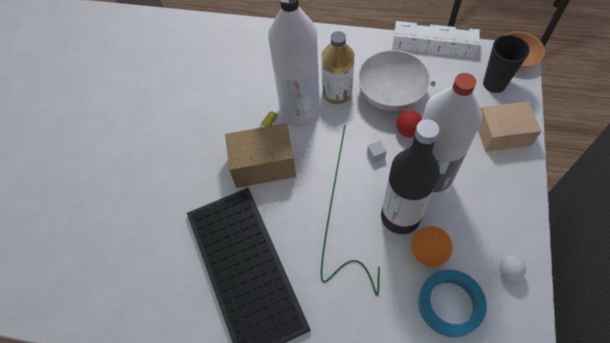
Depth to the spot at pixel <505, 122>, please. No need to be exact. Reply in plain English. -> About 38in.
The ball at <408, 123> is how far from the spot at pixel <233, 174>? No need to be exact. Reply in plain English. -> Looks like 14in.
I'd like the distance from the camera to the bottle at <295, 63>. No need to be exact. Reply in plain English. -> Estimated at 34in.
How far away from the viewer does the spot at pixel <423, 23> sit? No need to be exact. Reply in plain English. -> It's about 89in away.
the depth at the cup at <502, 66>? No need to be exact. Reply in plain English. -> 38in from the camera.
